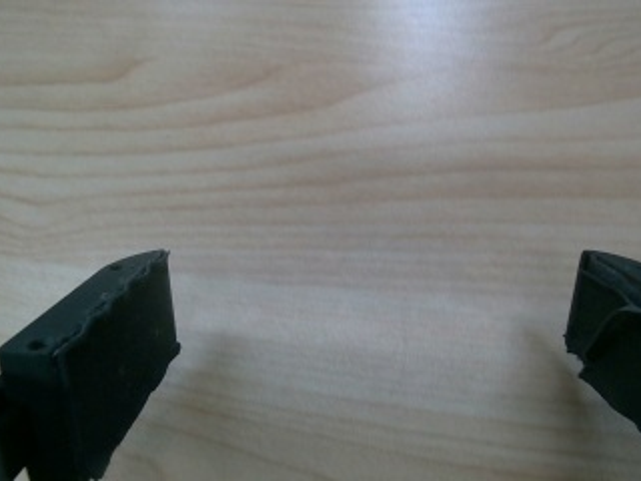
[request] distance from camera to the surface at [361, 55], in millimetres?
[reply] roughly 167 millimetres
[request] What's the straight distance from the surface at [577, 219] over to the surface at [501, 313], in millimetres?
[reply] roughly 40 millimetres
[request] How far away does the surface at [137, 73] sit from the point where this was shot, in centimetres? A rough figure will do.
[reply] roughly 17 centimetres
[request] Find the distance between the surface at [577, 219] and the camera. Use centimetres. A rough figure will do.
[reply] roughly 13 centimetres
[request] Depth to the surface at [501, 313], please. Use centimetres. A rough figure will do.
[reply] roughly 12 centimetres
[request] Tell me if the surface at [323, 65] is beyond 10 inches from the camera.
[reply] no
